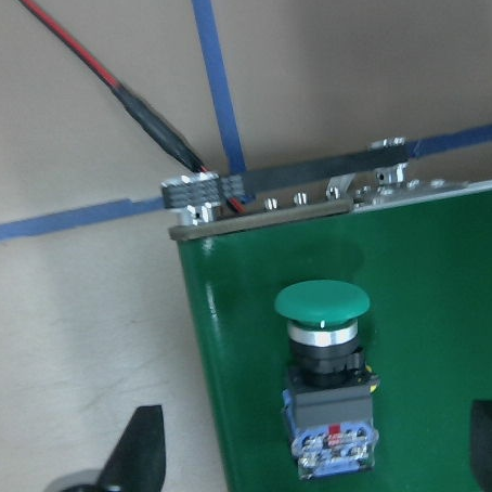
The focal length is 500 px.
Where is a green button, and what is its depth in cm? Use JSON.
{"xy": [322, 305], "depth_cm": 20.9}
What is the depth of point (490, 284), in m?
0.235
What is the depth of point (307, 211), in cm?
21.9
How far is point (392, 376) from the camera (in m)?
0.236
